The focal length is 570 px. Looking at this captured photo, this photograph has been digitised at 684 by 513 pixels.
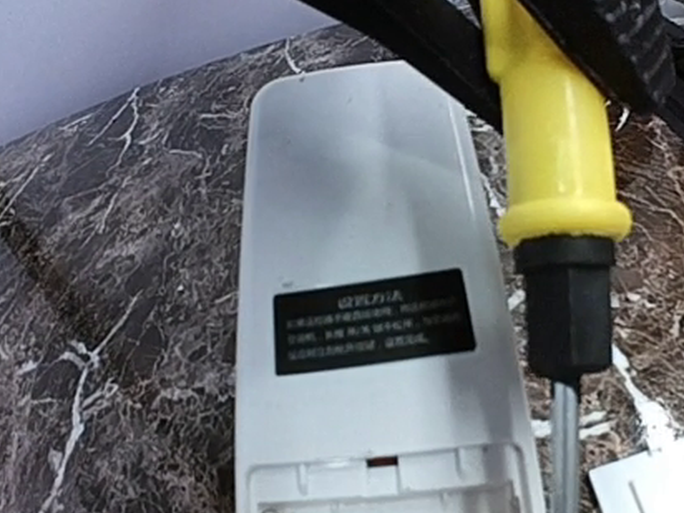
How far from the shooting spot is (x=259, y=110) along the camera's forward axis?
0.140m

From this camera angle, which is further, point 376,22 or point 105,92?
point 105,92

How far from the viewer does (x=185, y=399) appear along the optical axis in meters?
0.233

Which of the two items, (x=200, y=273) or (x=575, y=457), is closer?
(x=575, y=457)

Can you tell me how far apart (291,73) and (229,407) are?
332 millimetres

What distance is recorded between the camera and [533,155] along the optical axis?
72mm

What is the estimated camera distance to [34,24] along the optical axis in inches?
23.15

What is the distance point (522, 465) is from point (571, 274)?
39 millimetres

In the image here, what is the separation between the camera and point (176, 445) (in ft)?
0.705

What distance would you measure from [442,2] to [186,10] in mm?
603

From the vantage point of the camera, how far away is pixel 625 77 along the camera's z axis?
0.068 meters

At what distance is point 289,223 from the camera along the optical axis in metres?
0.120

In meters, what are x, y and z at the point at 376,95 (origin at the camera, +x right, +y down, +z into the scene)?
(0.008, -0.039, 0.134)

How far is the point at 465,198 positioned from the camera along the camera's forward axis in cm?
11.5

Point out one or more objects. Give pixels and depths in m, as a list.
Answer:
- white remote control (364, 239): 0.114 m

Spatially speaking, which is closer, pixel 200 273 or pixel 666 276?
pixel 666 276

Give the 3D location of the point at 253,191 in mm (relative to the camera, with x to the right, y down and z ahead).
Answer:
(-20, -14, 126)

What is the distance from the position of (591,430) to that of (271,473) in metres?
0.124
